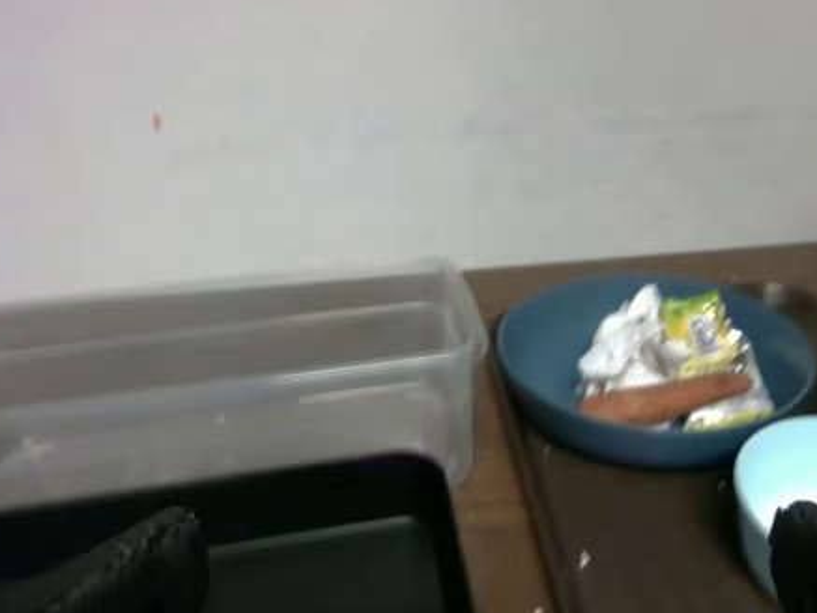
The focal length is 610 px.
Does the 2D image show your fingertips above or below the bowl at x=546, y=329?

Below

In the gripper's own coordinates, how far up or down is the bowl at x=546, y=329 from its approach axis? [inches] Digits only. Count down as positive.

5.6

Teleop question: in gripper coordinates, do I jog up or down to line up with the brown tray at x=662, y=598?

down

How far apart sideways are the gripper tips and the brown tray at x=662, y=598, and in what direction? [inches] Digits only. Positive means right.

3.4

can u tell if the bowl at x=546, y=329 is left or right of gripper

right

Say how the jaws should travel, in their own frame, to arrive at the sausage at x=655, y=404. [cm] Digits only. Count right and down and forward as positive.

10.9, 14.3, 25.1

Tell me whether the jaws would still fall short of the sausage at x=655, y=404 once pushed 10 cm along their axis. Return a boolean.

True

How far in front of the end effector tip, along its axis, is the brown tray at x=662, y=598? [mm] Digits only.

134

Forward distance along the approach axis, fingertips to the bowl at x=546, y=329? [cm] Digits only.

35.4

